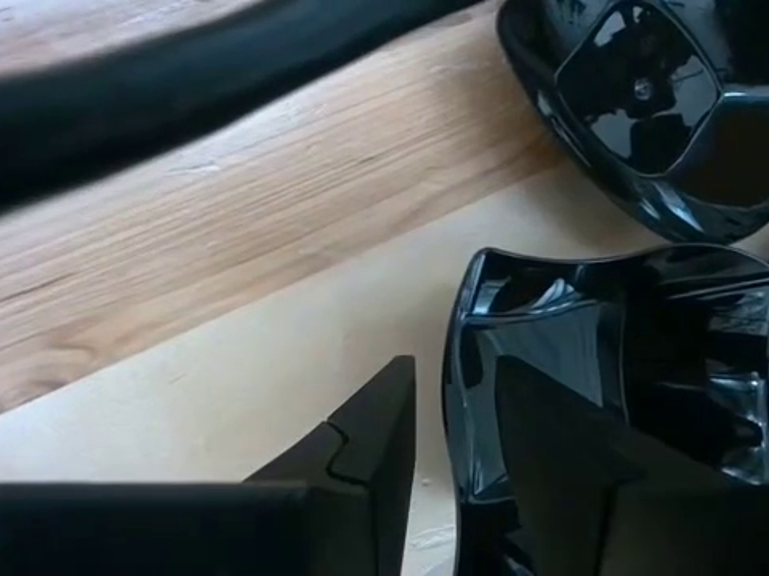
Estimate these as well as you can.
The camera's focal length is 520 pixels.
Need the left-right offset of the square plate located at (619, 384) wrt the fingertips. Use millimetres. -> From here, 43 millimetres to the right.
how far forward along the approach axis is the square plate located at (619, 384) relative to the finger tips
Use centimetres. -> The square plate located at (619, 384): 2 centimetres.
